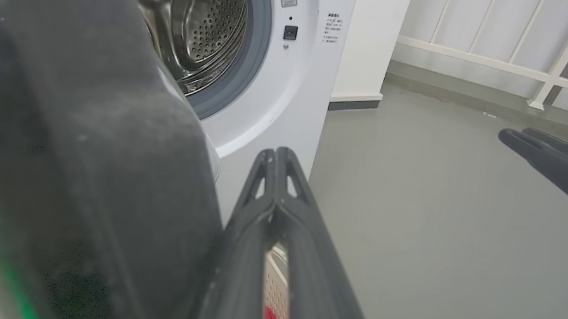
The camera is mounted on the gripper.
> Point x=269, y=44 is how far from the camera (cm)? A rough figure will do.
50 cm
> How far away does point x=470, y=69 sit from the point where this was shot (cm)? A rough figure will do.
172 cm
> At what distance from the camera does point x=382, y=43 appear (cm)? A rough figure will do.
125 cm
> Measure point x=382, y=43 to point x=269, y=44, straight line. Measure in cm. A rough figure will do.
92 cm
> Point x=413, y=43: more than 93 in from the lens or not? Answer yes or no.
no
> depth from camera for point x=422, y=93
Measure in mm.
1694 mm
